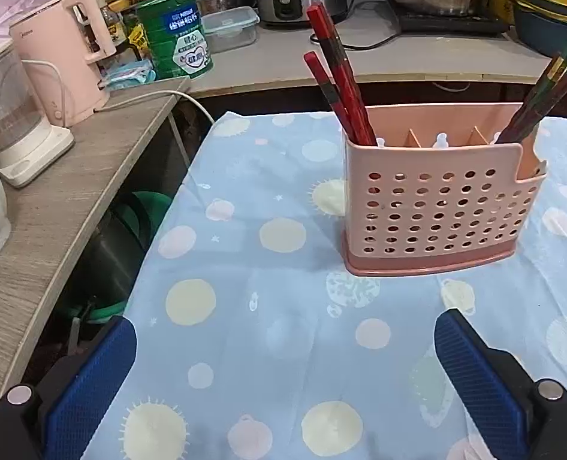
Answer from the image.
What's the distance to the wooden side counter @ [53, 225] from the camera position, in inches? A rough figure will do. 16 inches
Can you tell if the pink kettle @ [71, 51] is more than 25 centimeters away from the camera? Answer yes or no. yes
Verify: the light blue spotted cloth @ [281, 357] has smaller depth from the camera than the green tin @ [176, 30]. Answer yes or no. yes
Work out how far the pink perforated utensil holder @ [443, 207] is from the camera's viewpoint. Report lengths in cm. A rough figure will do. 28 centimeters
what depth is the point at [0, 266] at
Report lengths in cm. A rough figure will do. 37 centimeters
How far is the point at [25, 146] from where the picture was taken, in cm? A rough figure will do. 49 centimeters
